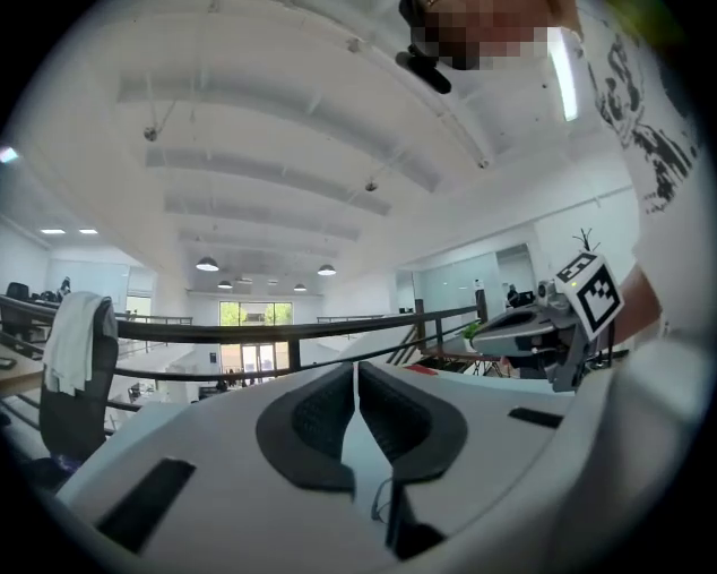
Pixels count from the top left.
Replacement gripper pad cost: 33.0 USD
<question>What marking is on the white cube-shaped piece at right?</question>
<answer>It has a black and white square marker pattern, like a fiducial tag.</answer>
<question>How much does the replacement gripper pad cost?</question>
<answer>33.0 USD</answer>
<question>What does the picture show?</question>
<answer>A fisheye view from a gripper over a white table, in a bright, open office with dark railings and hanging lamps.</answer>
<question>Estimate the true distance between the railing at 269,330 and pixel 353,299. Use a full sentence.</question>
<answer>The direct distance between the railing at 269,330 and pixel 353,299 works out to 5.25m.</answer>
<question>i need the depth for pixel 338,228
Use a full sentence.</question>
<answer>The camera depth at pixel 338,228 is 5.23m.</answer>
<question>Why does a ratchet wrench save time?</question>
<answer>It turns a fastener with back-and-forth strokes without being lifted off and repositioned.</answer>
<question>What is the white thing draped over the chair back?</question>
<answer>A white cloth or garment</answer>
